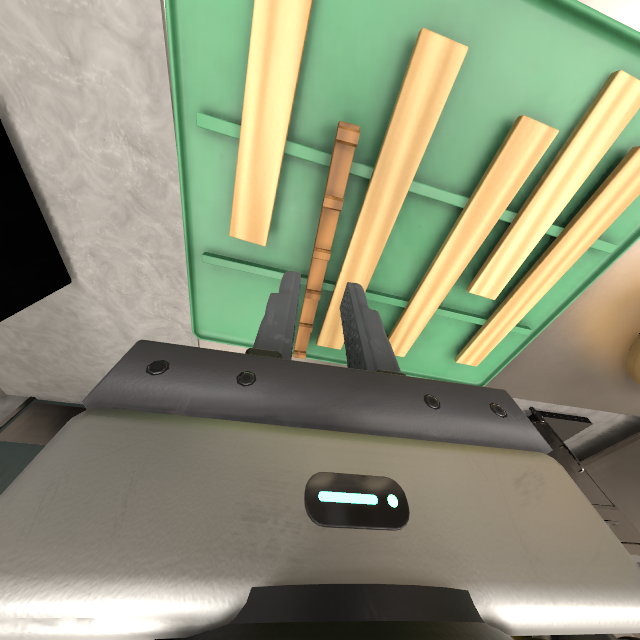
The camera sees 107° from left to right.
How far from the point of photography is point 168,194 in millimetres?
904

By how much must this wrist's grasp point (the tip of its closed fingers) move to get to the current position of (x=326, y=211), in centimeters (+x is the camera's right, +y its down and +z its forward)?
(0.4, -6.4, 2.8)

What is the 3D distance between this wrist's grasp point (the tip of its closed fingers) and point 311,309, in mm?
83

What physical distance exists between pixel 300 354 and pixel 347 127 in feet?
0.660

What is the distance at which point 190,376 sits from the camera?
0.056 meters

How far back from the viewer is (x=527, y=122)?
0.154m

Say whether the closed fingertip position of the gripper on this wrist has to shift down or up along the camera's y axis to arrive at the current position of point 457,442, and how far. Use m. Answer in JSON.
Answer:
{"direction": "down", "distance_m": 0.049}

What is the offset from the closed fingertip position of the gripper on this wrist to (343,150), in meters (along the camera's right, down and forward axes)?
(0.015, -0.095, 0.006)

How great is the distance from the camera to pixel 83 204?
3.027 feet

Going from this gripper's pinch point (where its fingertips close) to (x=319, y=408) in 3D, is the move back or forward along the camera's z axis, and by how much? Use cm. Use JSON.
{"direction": "back", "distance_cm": 9.5}

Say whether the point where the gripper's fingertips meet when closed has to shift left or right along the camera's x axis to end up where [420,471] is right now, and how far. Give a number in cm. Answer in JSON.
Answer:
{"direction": "right", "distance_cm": 2.0}

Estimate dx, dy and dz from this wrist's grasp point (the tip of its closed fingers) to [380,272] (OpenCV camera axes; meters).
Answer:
(0.059, -0.028, 0.080)

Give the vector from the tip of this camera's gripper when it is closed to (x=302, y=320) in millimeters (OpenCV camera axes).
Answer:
(-19, 19, 90)

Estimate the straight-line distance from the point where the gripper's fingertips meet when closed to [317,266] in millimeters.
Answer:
62

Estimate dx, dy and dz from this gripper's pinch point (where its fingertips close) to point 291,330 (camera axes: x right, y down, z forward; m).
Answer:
(-0.013, 0.023, -0.054)

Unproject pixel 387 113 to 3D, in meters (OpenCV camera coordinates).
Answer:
(0.046, -0.142, 0.162)

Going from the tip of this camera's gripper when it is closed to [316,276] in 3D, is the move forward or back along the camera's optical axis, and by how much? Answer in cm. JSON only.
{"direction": "forward", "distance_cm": 6.1}

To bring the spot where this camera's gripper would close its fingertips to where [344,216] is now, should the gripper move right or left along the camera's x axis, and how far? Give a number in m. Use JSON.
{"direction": "right", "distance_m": 0.020}
